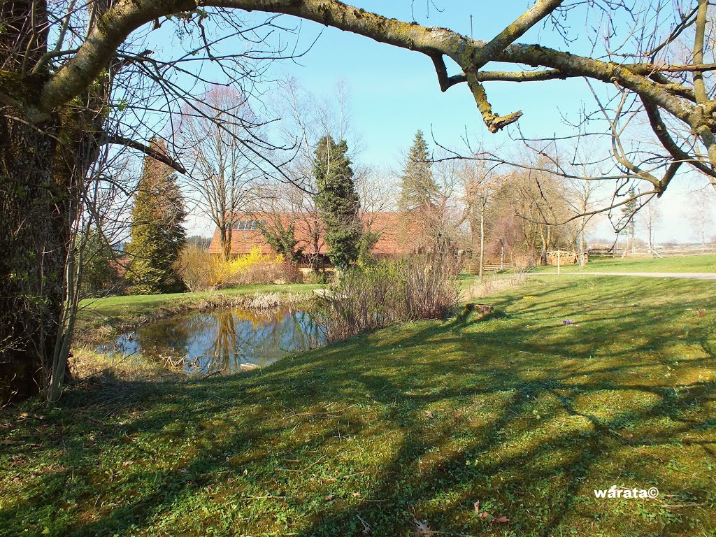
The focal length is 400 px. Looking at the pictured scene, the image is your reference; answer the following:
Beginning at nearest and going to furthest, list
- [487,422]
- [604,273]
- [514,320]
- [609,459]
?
[609,459]
[487,422]
[514,320]
[604,273]

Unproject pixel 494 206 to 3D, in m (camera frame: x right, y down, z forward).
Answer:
(10.48, -4.74, 30.39)

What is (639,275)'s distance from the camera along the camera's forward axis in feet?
52.5

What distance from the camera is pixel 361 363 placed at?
5.43 m

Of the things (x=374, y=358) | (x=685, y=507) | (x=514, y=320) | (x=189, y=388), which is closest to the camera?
(x=685, y=507)

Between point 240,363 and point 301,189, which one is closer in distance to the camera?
point 301,189

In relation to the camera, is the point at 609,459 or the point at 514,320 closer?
the point at 609,459

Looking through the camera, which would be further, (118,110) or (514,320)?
(514,320)

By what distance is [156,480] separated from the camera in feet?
8.08

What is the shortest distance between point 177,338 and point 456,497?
11.8m

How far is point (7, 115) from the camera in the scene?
2.61 m

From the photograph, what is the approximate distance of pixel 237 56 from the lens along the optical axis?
10.8 ft

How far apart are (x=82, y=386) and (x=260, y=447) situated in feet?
6.92

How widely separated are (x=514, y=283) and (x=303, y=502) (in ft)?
54.3

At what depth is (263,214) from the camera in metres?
28.5

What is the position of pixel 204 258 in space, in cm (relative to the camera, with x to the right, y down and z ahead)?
(-869, -57, 2245)

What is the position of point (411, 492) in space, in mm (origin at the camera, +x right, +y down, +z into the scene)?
(315, 1319, 2334)

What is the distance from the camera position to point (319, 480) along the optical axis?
247 cm

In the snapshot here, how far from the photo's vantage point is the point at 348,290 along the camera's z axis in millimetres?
9180

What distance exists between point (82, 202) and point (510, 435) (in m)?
3.91

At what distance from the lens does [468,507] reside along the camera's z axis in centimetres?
218

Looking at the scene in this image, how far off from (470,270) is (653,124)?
29.4 meters

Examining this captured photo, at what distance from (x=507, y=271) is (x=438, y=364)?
2297 cm
